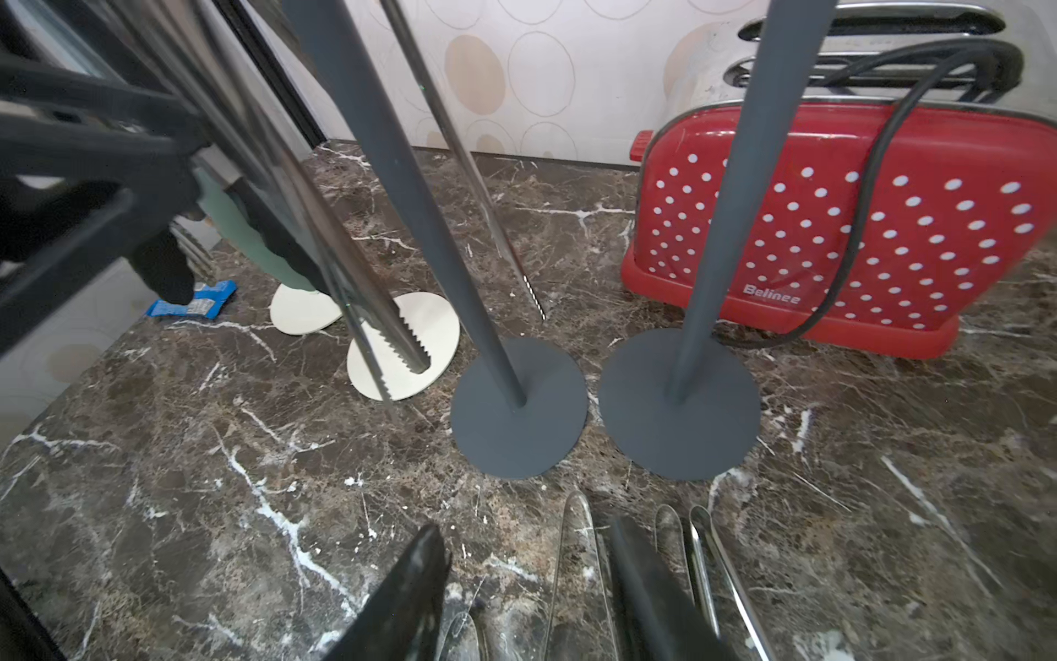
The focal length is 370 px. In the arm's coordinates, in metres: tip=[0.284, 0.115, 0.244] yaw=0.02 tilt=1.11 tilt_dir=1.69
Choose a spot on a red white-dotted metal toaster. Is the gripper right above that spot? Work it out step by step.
Red white-dotted metal toaster: at (963, 205)
Going straight down, the gripper lands at: (585, 593)
Error right in the picture: about 0.247 m
Error up in the picture: about 0.170 m
Picture right, in the arm's axes = (cos(yaw), sin(yaw)) = (cos(0.02), sin(0.02)) = (1.000, 0.020)
Picture up, in the arm's axes = (-sin(yaw), cos(yaw)) = (-0.020, 1.000)
Move = error right * picture right + error up * picture up = 0.247 * (1.000, 0.020) + 0.170 * (-0.020, 1.000) = (0.244, 0.175) m
New position = tip + move = (0.284, 0.115) + (0.244, 0.175) = (0.528, 0.290) m
Distance to move = sqrt(0.244^2 + 0.175^2) = 0.300 m
Lined up (within 0.02 m)? 0.300 >= 0.02, so no
